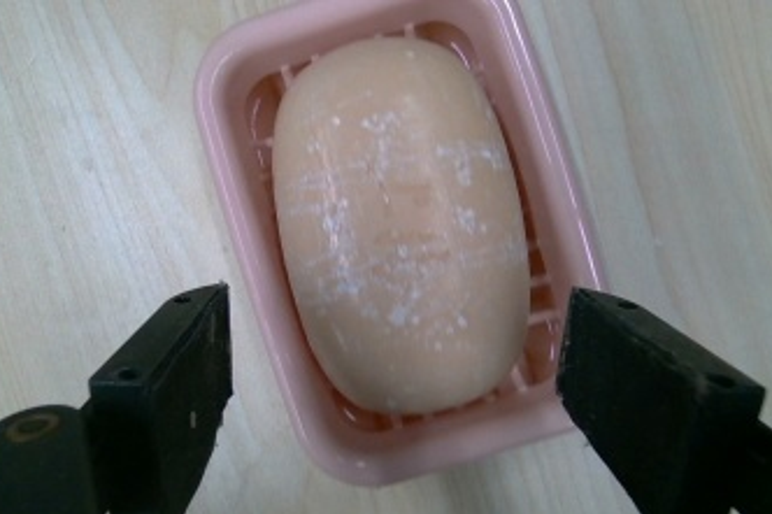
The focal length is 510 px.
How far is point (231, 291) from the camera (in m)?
0.16
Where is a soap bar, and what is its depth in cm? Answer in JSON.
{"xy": [398, 208], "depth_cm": 11.3}
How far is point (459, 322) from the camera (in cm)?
11.3
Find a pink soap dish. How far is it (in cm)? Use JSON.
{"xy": [373, 447], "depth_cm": 12.8}
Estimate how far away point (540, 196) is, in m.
0.13
